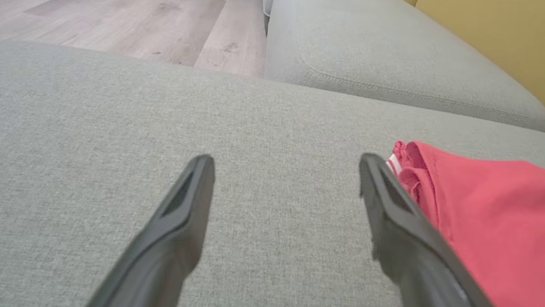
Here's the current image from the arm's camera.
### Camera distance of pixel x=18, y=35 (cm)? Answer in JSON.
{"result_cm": 125.9}

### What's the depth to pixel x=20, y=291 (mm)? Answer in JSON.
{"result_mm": 182}

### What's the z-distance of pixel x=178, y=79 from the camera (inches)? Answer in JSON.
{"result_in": 15.9}

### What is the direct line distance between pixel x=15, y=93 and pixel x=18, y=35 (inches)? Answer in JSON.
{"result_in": 47.3}

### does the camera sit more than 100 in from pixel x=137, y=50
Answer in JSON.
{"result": false}

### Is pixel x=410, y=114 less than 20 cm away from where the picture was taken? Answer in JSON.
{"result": false}

